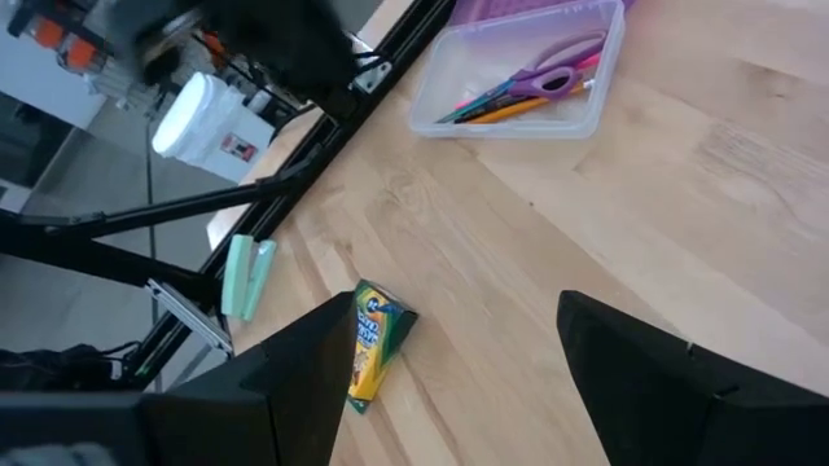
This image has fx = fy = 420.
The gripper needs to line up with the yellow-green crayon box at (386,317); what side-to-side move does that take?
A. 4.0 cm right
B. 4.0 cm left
B
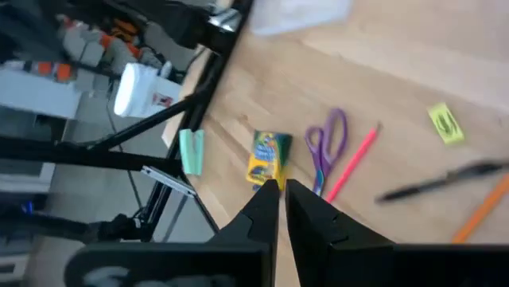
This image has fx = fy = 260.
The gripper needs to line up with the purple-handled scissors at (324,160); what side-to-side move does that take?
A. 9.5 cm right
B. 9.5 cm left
A
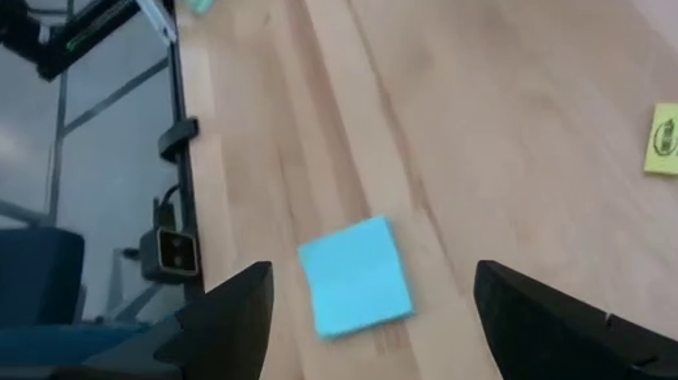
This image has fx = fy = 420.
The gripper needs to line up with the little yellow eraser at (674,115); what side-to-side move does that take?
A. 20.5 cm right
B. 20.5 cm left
A
